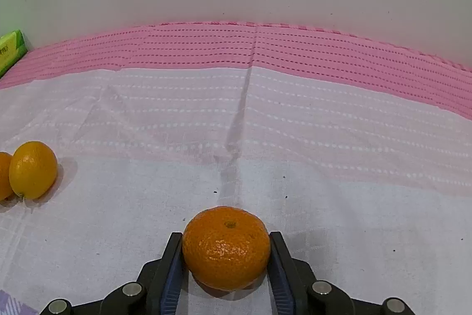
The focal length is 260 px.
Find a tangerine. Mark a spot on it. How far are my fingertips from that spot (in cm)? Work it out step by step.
Where the fingertips would meet: at (226, 245), depth ≈ 12.9 cm
Tangerine: at (225, 247), depth ≈ 9.5 cm
Ahead = object depth − fingertip depth = 9.5 − 12.9 = -3.4 cm
Right of the fingertips ≈ -0.1 cm
Down from the fingertips ≈ -0.9 cm
Total distance = √(ahead² + right² + down²) = √((-3.4)² + (-0.1)² + (-0.9)²) = 3.5 cm
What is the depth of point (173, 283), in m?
0.087
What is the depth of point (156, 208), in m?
0.141
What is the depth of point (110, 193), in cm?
14.9
